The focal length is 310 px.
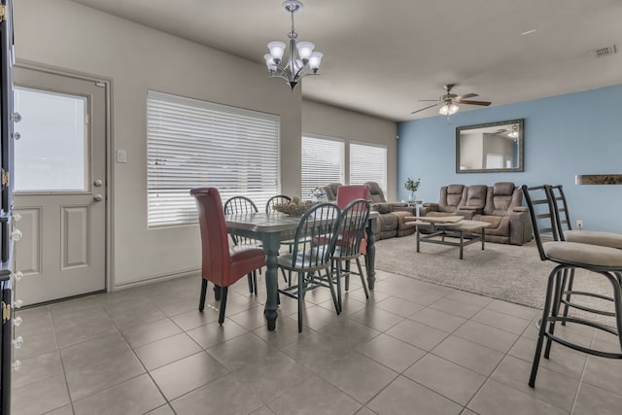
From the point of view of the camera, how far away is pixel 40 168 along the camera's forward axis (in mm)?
2656

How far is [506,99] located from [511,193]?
71.1 inches

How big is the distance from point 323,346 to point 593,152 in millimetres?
6157

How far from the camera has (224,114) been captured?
152 inches

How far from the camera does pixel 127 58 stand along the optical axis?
3.06 metres

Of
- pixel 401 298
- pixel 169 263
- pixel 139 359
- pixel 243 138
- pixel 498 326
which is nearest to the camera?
pixel 139 359

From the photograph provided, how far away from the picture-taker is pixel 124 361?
181 cm

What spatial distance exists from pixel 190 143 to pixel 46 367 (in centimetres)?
248

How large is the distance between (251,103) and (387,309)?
9.96ft

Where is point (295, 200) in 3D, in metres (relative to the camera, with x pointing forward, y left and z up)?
(2.92, 0.14, 0.06)

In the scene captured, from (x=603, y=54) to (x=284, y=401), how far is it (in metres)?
5.24

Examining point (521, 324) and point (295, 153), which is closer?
point (521, 324)

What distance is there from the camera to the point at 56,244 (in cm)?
272

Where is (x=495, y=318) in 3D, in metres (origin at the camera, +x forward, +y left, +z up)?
(2.36, -1.41, -0.85)

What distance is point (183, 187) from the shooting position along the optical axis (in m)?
3.55

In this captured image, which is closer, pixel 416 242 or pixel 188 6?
pixel 188 6

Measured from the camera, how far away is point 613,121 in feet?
16.8

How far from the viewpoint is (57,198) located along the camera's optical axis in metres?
2.72

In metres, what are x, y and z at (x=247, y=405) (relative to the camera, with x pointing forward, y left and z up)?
(1.43, 0.30, -0.92)

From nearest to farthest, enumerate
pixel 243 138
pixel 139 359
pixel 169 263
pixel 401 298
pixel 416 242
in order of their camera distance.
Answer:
pixel 139 359
pixel 401 298
pixel 169 263
pixel 243 138
pixel 416 242

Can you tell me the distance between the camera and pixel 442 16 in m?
2.98

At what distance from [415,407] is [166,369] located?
4.36 feet

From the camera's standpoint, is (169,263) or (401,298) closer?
(401,298)
